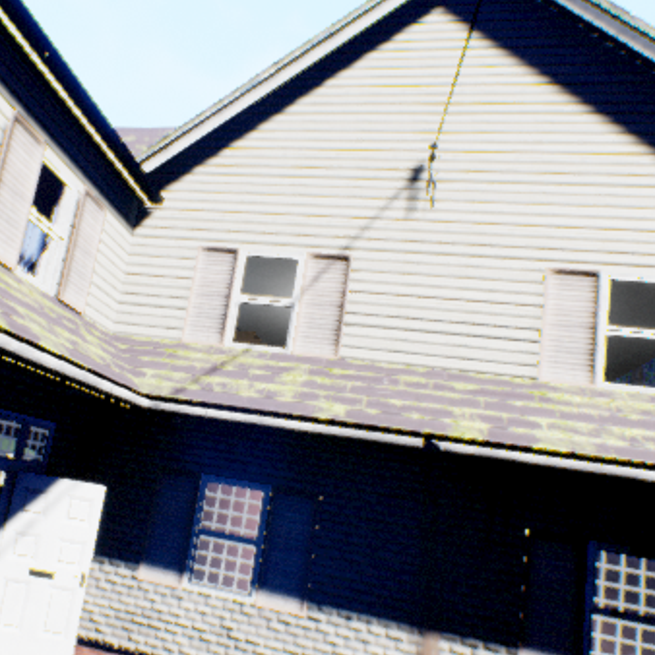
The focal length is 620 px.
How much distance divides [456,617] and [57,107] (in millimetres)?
8149

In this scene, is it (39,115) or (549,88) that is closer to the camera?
(39,115)

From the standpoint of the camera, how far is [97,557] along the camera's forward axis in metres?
8.55

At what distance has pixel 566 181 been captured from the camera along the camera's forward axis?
9547 millimetres

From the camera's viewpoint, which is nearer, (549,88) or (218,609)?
(218,609)

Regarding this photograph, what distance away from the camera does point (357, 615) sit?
26.7ft

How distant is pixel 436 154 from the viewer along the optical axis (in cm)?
984

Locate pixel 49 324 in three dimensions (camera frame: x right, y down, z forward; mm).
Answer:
(-3021, -33, 6286)

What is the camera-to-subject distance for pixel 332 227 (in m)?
9.66

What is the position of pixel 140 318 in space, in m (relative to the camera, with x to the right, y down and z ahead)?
(-3.01, -0.14, 9.51)

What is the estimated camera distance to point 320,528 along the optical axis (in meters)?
8.47

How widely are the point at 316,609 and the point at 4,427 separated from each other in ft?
18.2

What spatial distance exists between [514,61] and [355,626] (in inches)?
334

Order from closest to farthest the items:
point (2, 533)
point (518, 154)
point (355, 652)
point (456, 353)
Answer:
point (2, 533) < point (355, 652) < point (456, 353) < point (518, 154)

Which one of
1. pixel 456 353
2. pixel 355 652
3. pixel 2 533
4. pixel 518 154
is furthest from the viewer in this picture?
pixel 518 154

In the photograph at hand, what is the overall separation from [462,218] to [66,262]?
5634mm

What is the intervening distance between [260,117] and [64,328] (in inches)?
208

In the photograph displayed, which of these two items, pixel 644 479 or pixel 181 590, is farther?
pixel 181 590

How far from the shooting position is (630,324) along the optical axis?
520 inches

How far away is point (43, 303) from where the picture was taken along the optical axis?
6865 mm

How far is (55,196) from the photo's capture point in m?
8.23

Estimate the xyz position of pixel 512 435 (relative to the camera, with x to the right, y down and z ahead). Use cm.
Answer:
(203, 125, 756)

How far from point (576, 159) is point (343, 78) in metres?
3.68
